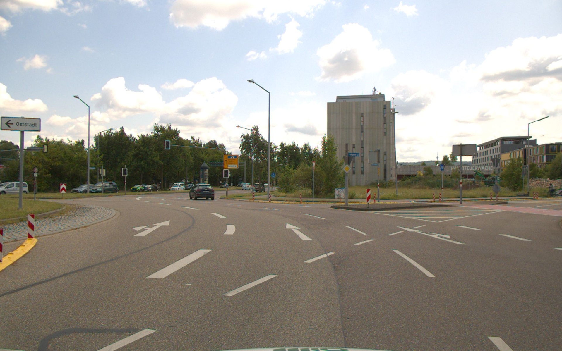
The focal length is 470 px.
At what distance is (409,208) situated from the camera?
26546 mm

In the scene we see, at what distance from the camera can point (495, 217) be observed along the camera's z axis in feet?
70.6

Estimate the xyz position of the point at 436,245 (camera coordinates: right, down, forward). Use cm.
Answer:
(352, 162, 1104)

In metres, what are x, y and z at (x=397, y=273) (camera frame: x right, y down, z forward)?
(1.80, 1.54, 7.60)

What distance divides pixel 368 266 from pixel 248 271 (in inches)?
83.9

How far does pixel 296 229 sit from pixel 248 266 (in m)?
6.32

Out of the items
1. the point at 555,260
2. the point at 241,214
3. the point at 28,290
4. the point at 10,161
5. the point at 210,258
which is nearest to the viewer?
the point at 28,290

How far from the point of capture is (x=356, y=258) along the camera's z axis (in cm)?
895

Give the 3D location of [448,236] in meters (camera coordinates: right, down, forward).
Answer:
(4.57, 1.71, 13.28)

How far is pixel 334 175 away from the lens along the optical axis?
162 feet

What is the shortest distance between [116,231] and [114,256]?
13.5 ft

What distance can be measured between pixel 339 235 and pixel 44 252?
7235mm

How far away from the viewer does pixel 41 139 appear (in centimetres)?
7037

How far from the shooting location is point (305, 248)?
10.1 metres

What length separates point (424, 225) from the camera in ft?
55.1

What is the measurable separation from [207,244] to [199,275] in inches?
129

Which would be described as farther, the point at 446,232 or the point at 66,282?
the point at 446,232

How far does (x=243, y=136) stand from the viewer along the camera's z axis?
7657 centimetres

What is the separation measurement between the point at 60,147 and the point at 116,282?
2847 inches

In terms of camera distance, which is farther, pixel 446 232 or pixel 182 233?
pixel 446 232

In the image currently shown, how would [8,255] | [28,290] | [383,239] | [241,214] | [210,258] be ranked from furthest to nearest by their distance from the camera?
[241,214] → [383,239] → [210,258] → [8,255] → [28,290]

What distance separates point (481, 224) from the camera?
17419 mm

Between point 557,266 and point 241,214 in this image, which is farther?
point 241,214
